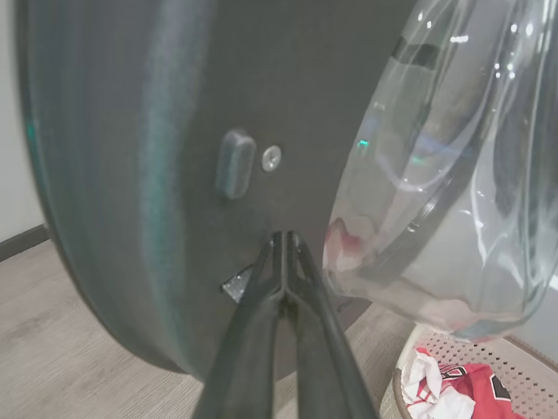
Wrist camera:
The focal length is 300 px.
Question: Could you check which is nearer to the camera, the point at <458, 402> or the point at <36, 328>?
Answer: The point at <458, 402>

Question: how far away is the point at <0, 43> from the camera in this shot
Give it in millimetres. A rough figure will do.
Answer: 577 mm

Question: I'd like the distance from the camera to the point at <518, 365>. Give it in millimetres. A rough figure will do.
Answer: 474 mm

